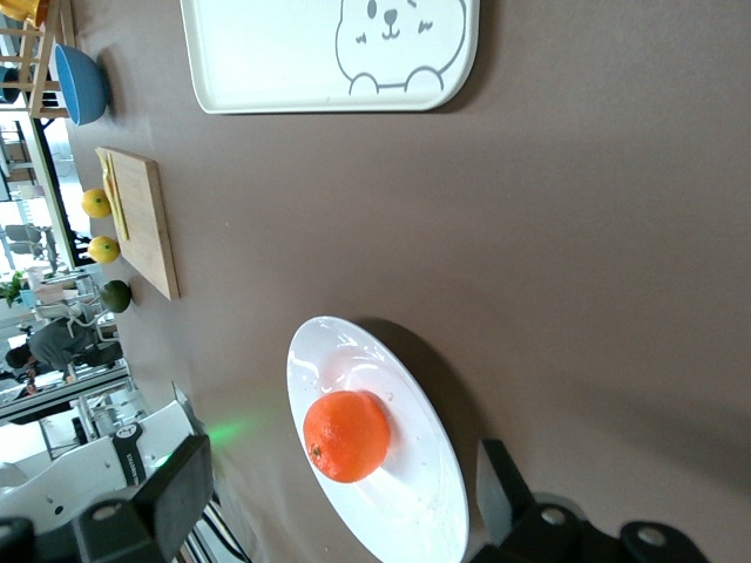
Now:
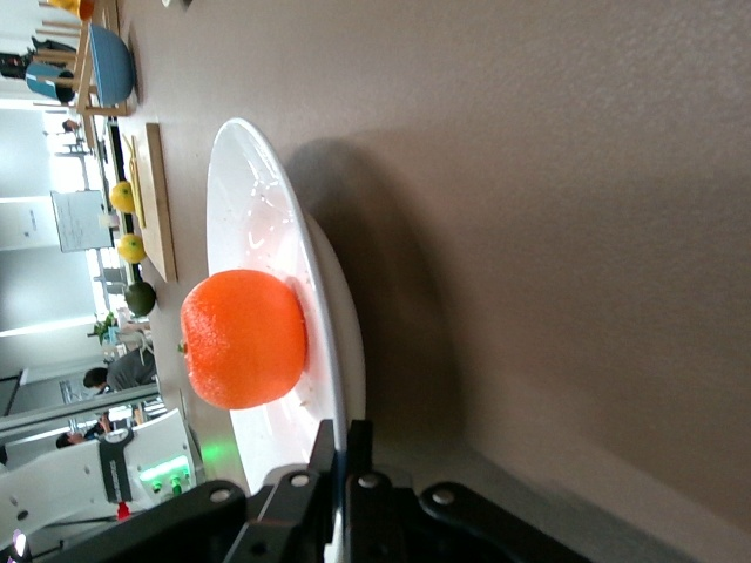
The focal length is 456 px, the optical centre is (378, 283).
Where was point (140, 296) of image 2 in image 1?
[116, 295]
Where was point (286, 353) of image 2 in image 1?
[375, 424]
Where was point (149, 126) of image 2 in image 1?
[148, 165]
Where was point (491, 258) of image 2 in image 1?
[517, 410]
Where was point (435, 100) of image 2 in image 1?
[489, 329]
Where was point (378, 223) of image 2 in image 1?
[443, 365]
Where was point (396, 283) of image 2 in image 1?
[455, 398]
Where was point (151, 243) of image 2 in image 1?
[141, 258]
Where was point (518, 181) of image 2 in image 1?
[534, 386]
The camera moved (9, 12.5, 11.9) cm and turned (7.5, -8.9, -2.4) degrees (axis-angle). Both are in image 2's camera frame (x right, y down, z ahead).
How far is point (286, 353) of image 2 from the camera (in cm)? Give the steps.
Same point in image 1: (375, 424)
Lens distortion: small
With the camera's turn undone = (375, 424) rotated by (-7.5, 8.9, 2.4) degrees = (440, 496)
Parallax in x = 440 - 286 = 154 px
Pixels from centre = 440 - 378 = 62 px
Depth = (focal length * move right - pixels from centre * move ahead) / parallax = (456 * 9 - 62 * 11.9) / 154 = (4104 - 737.8) / 154 = 3366.2 / 154 = 21.9 cm
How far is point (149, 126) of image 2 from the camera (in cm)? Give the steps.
Same point in image 1: (148, 165)
Lens distortion: small
With the camera's turn undone = (148, 165) rotated by (-7.5, 8.9, 2.4) degrees = (239, 225)
Parallax in y = 225 - 126 = 99 px
Pixels from centre = 225 - 283 = -58 px
Depth = (focal length * move down - pixels from centre * move ahead) / parallax = (456 * 12.5 - (-58) * 11.9) / 99 = (5700 - (-690.2)) / 99 = 6390.2 / 99 = 64.5 cm
